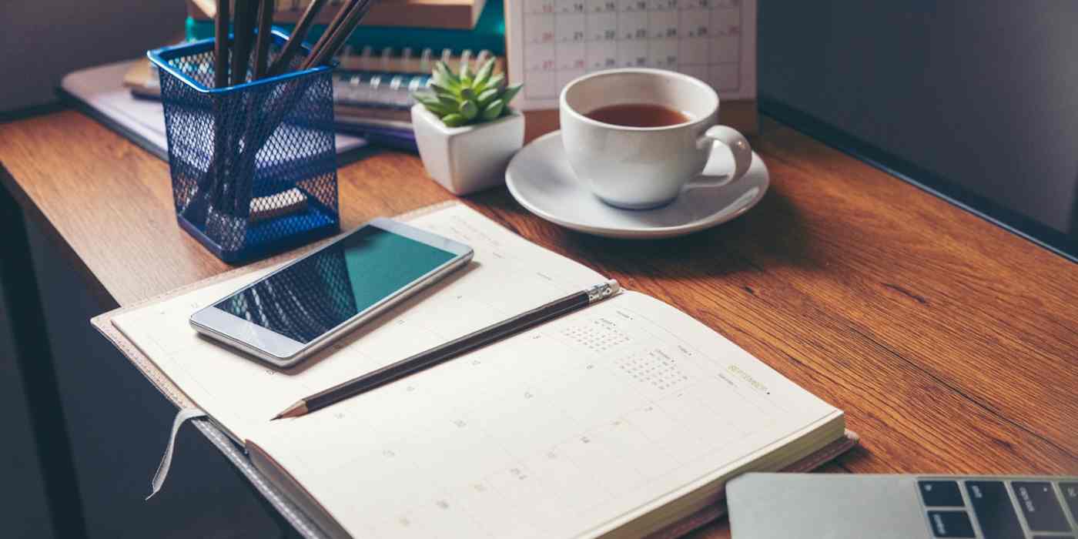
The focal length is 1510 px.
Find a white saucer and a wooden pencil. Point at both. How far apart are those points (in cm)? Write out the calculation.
White saucer: pixel (598, 218), depth ~ 75.9 cm
Wooden pencil: pixel (450, 348), depth ~ 64.6 cm
Gap in the image plane ~ 9.0 cm
Depth gap = 75.9 - 64.6 = 11.3 cm
Distance = sqrt(gap in the image plane**2 + depth gap**2) = sqrt(9.0**2 + 11.3**2) = 14.4 cm
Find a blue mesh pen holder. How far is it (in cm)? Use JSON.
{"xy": [248, 154], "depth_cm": 72.2}
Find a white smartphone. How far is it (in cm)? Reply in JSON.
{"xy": [331, 290], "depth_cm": 68.7}
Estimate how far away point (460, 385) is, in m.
0.624
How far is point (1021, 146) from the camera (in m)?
0.852
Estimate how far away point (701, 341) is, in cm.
64.9
